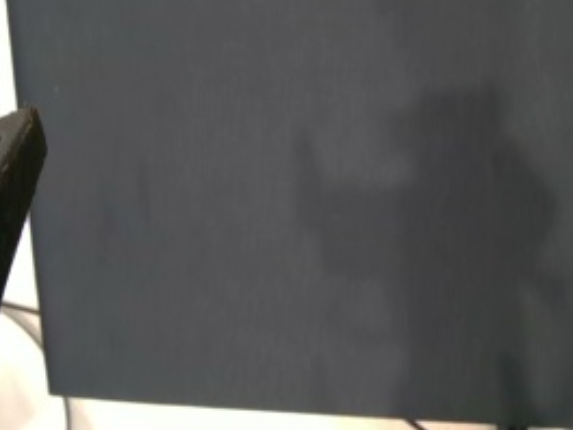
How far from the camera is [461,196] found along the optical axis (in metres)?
0.376

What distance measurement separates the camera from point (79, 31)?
0.402 metres

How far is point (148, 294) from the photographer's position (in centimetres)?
42.7

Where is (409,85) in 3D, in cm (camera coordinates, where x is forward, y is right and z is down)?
(37.0, 6.4, -6.8)

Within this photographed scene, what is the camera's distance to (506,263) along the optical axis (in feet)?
1.242

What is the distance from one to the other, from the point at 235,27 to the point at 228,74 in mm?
27

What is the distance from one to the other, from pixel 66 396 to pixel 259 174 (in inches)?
7.67

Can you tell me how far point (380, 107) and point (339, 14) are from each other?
54 millimetres

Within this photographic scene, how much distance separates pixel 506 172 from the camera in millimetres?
369

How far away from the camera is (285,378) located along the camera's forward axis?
418 mm

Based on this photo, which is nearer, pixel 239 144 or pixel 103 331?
pixel 239 144

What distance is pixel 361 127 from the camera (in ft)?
1.245

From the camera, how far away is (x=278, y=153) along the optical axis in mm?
392

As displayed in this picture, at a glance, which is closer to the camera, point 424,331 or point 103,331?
point 424,331

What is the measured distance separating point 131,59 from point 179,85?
0.033m

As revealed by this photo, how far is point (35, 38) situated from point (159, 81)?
0.083 m

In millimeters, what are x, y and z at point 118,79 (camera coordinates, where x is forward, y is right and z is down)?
(403, -99, -79)

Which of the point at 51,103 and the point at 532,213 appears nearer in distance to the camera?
the point at 532,213

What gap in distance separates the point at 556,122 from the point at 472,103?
0.042 m

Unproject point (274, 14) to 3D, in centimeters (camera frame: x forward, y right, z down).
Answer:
(37.6, -0.7, -11.0)

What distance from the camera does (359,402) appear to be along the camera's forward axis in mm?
412
